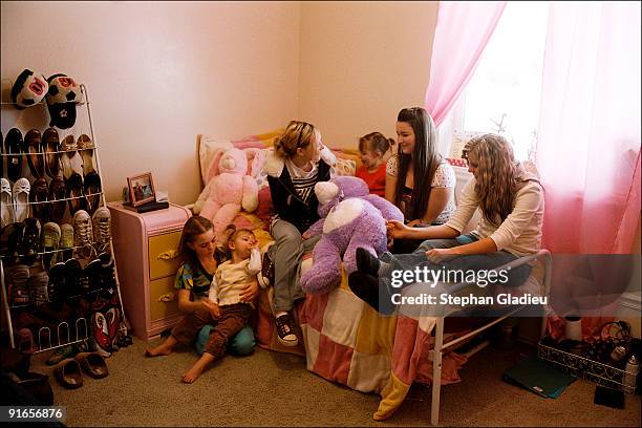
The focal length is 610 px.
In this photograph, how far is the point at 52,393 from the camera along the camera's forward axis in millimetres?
2334

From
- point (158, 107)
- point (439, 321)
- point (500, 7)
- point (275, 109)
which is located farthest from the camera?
point (275, 109)

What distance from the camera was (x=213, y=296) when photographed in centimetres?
276

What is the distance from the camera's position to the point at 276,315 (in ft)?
8.74

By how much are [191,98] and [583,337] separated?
2.28m

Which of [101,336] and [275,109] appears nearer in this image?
[101,336]

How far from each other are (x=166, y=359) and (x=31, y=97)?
125 centimetres

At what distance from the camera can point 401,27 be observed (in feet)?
10.4

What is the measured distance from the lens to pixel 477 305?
7.84 ft

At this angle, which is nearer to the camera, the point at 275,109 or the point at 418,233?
the point at 418,233

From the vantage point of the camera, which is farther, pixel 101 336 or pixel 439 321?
pixel 101 336

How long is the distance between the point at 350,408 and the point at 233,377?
53cm

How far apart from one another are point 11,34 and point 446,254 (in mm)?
2048

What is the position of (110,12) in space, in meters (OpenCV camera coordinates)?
(-1.00, -0.96, 2.89)

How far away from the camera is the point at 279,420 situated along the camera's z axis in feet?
7.38

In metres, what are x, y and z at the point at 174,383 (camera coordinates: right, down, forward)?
(-0.60, 0.69, 2.49)

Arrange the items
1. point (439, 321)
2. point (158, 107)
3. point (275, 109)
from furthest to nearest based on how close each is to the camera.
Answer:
1. point (275, 109)
2. point (158, 107)
3. point (439, 321)

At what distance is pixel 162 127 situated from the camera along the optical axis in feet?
10.6

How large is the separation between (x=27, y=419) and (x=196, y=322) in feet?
2.78

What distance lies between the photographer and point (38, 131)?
267 centimetres

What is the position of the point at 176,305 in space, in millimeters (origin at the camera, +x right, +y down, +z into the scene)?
(-702, 447, 2969)

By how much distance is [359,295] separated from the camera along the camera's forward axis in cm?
233

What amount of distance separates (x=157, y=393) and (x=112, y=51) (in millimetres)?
1623
